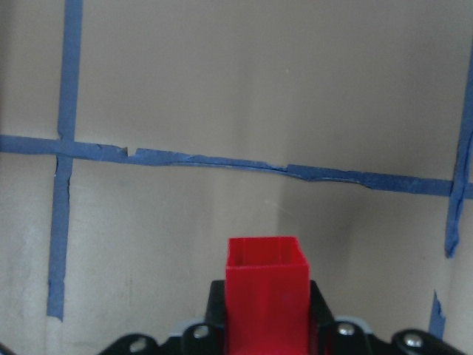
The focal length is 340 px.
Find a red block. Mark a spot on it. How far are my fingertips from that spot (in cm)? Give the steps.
Where the fingertips would meet: at (263, 301), depth ≈ 16.0 cm
Red block: at (267, 282), depth ≈ 12.5 cm
Forward = object depth − fingertip depth = 12.5 − 16.0 = -3.5 cm
Right of the fingertips ≈ -0.1 cm
Down from the fingertips ≈ -1.9 cm
Total distance = √(forward² + right² + down²) = √((-3.5)² + (-0.1)² + (-1.9)²) = 4.0 cm
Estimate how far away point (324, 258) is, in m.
0.21
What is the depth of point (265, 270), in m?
0.12
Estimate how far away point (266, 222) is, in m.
0.21
